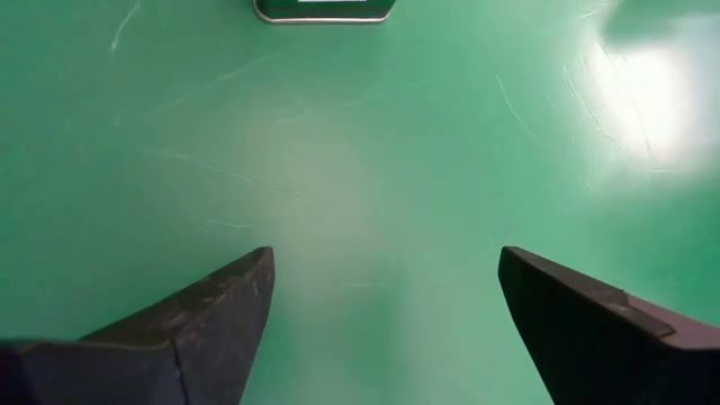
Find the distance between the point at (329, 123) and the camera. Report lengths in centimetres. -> 14.8
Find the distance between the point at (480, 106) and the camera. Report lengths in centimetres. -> 17.2
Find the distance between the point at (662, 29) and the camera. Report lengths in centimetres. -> 22.3
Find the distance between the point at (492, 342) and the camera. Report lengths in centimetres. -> 15.0
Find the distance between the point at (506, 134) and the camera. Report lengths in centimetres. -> 17.3
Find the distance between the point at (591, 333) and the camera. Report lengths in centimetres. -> 7.5
